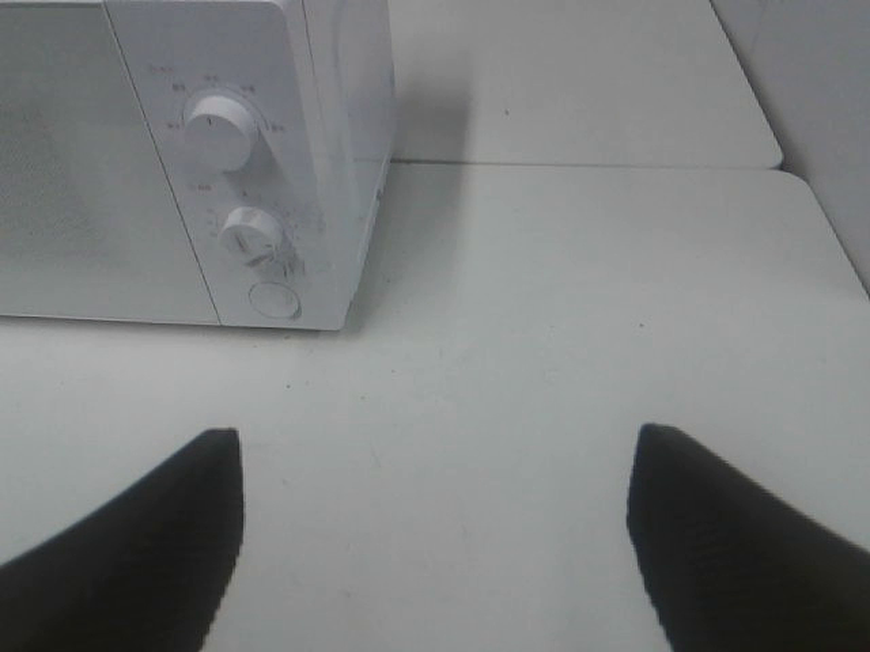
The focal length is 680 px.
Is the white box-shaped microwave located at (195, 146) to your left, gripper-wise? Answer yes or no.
yes
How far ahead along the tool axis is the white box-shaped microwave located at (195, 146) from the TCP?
around 279 millimetres
